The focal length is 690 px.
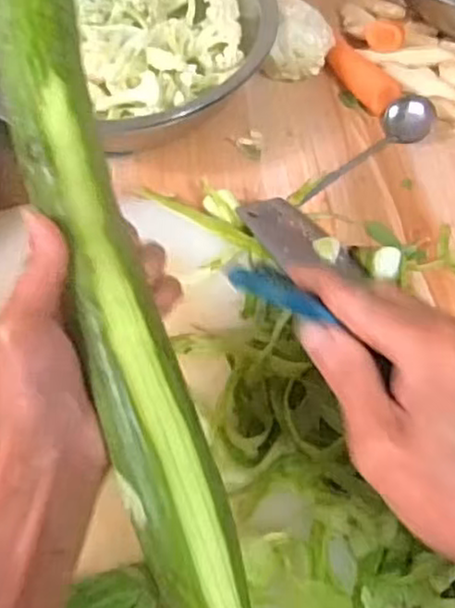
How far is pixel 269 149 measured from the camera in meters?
0.66

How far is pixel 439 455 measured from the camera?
27.7 cm

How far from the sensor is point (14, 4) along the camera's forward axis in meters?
0.40

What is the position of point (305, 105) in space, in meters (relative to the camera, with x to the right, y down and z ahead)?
(0.080, -0.204, 0.684)

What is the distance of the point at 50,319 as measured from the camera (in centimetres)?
36.2

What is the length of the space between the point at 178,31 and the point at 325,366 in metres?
0.47

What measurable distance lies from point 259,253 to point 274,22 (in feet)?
0.77

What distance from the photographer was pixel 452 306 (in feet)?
1.83

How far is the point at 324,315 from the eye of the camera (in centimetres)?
32.0

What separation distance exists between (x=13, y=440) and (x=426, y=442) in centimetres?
19.3

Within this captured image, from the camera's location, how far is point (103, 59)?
596 mm

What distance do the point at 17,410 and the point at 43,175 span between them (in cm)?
12.3

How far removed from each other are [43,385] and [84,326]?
0.111ft

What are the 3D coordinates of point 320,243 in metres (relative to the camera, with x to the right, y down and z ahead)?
(0.078, -0.052, 0.576)

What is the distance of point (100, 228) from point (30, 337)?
0.216 ft

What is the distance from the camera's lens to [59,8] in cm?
40.3

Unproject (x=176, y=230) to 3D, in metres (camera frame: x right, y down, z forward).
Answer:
(-0.041, -0.061, 0.564)

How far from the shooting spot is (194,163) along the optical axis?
655mm
